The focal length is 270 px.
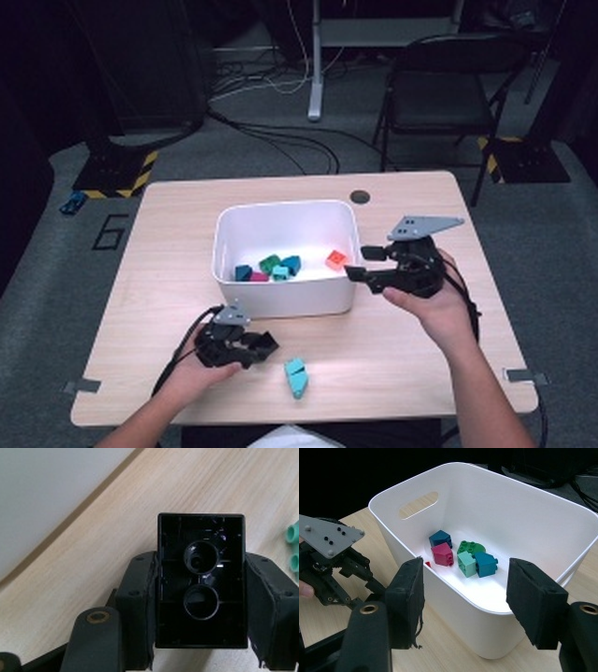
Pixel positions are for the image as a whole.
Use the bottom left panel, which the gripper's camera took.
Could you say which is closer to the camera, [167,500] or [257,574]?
[257,574]

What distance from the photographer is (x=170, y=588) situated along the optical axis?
0.090m

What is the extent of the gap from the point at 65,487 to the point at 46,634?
0.060 meters

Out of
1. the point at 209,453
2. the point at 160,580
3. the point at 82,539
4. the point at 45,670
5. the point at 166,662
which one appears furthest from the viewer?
the point at 209,453

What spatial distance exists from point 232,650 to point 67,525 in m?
0.097

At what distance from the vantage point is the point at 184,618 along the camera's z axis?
3.43 inches

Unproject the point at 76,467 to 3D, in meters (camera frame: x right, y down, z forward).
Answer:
(-0.028, -0.036, 0.108)

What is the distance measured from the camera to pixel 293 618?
0.208 feet

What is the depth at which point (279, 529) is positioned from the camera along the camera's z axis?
0.141 m

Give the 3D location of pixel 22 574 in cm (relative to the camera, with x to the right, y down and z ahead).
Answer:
(-5.5, 0.7, 12.4)

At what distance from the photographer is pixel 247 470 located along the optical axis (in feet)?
0.507

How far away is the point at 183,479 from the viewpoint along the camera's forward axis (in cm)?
14.9

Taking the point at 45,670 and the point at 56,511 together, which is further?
the point at 56,511

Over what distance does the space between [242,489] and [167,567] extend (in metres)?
0.086

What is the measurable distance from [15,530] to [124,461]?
0.075 meters

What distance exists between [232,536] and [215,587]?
0.71 inches

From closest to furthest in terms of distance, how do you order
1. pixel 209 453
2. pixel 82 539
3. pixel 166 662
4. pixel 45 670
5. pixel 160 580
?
pixel 45 670 → pixel 160 580 → pixel 166 662 → pixel 82 539 → pixel 209 453

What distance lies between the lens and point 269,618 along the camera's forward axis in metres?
0.067

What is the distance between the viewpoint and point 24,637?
0.374 ft

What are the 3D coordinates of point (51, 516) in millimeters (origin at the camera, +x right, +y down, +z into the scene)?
(-39, -17, 113)

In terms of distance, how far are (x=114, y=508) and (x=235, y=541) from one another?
0.238 ft

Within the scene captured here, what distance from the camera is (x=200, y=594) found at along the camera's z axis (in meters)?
0.085

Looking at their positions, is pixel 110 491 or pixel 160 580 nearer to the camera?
pixel 160 580
